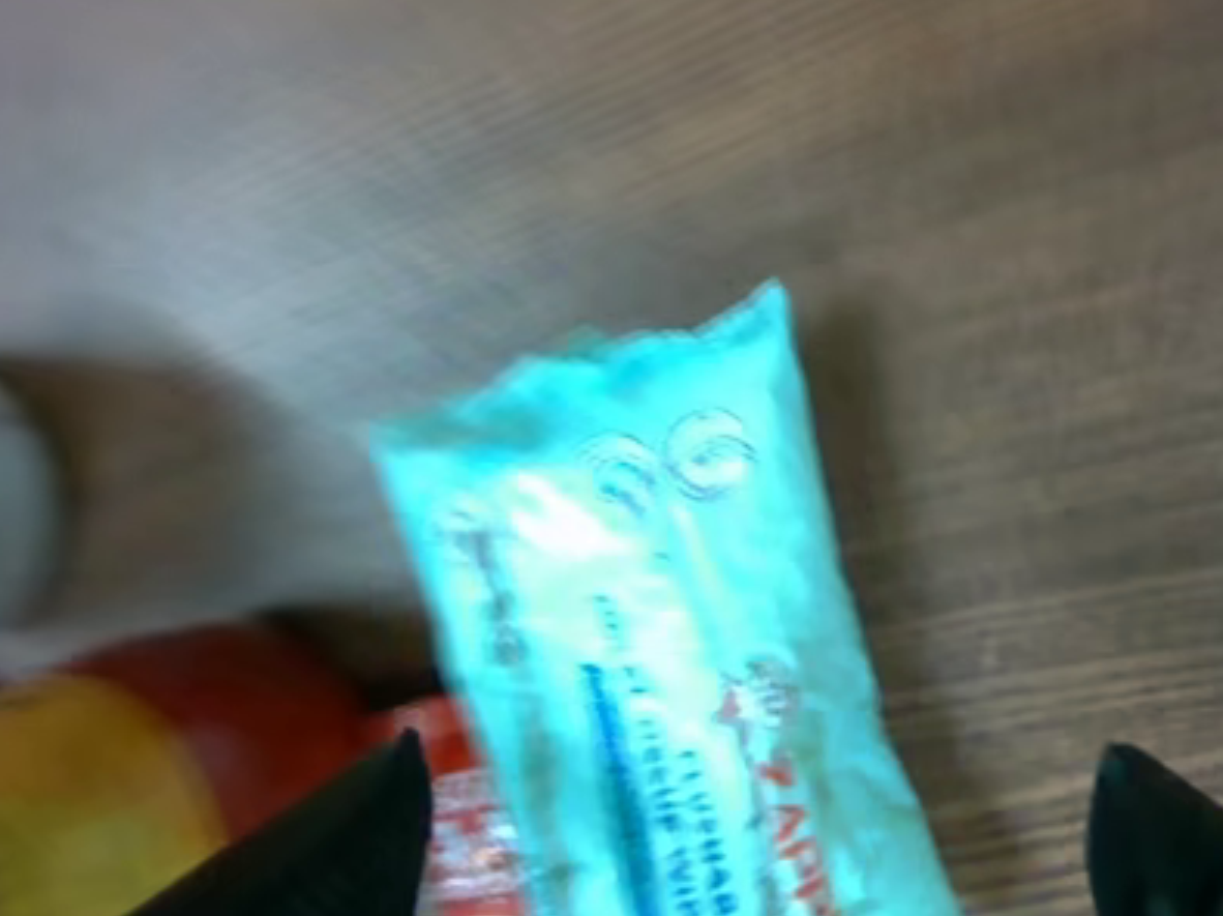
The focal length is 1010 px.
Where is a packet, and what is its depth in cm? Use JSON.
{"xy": [603, 489], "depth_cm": 16.0}
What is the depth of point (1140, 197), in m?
0.165
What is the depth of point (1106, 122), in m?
0.166
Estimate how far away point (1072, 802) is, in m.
0.174
